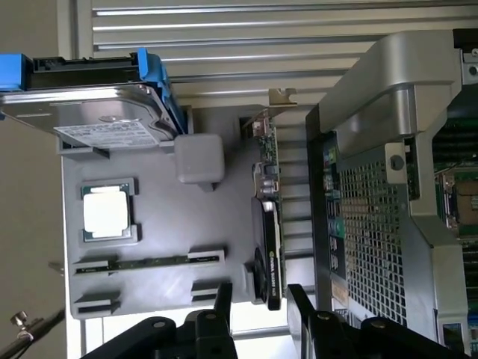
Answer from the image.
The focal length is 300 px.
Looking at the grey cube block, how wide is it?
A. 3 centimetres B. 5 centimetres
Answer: A
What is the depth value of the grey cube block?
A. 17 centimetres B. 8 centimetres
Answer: A
